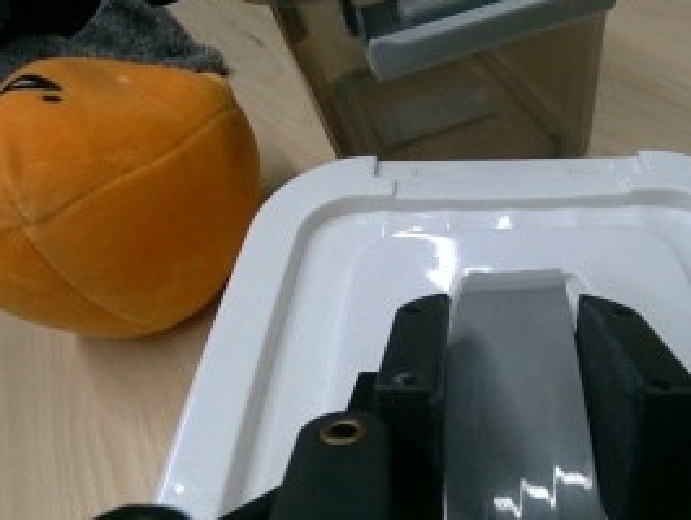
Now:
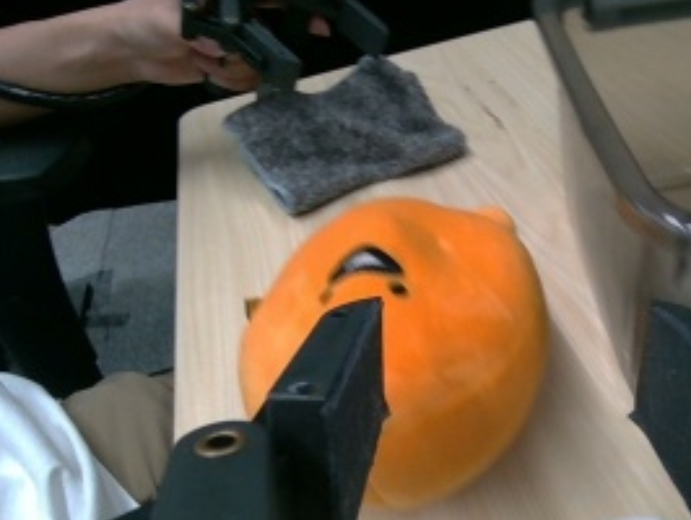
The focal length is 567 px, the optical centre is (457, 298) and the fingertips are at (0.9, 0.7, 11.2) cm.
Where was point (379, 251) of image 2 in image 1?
[37, 77]
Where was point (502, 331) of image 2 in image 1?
[171, 129]
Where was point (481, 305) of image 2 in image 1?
[148, 110]
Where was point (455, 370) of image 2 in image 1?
[117, 157]
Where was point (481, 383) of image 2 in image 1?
[149, 166]
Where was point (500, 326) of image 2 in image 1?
[168, 125]
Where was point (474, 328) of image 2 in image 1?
[136, 125]
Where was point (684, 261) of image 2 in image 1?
[297, 12]
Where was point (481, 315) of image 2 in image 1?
[146, 116]
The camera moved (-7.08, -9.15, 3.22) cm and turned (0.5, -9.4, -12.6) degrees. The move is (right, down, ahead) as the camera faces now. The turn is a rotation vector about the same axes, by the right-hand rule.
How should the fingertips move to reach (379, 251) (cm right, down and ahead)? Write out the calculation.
Match in image 1: (37, 77)
Lens distortion: small
Without the rotation = (37, 77) rotated by (-0.5, 9.4, 12.6) degrees = (217, 34)
Parallax in y = 34 - 251 = -217 px
Pixels from centre = 34 - 298 = -264 px
Depth = (focal length * move down - pixels from centre * move ahead) / parallax = (567 * (-9.15) - (-264) * 3.22) / (-217) = (-5188.05 - (-850.08)) / (-217) = -4337.97 / (-217) = 20.0 cm
Right of the camera = (x - centre x) * depth / focal length = (379 - 457) * 20.0 / 567 = -2.8 cm
Down from the camera = (y - centre y) * depth / focal length = (251 - 298) * 20.0 / 567 = -1.7 cm
From the fingertips = (right, down, depth) - fingertips = (-2.8, -1.7, 20.0) - (0.9, 0.7, 11.2) = (-3.7, -2.4, 8.8) cm
Would closing now pinch that exact spot? no
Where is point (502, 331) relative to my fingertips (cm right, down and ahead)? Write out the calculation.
Match in image 1: (171, 129)
Lens distortion: small
Without the rotation = (171, 129) rotated by (-0.5, 9.4, 12.6) degrees = (319, 99)
Parallax in y = 99 - 331 = -232 px
Pixels from centre = 99 - 298 = -199 px
Depth = (focal length * move down - pixels from centre * move ahead) / parallax = (567 * (-9.15) - (-199) * 3.22) / (-232) = (-5188.05 - (-640.78)) / (-232) = -4547.27 / (-232) = 19.6 cm
Right of the camera = (x - centre x) * depth / focal length = (502 - 457) * 19.6 / 567 = 1.6 cm
Down from the camera = (y - centre y) * depth / focal length = (331 - 298) * 19.6 / 567 = 1.1 cm
From the fingertips = (right, down, depth) - fingertips = (1.6, 1.1, 19.6) - (0.9, 0.7, 11.2) = (0.7, 0.4, 8.4) cm
Would closing now pinch that exact spot? no
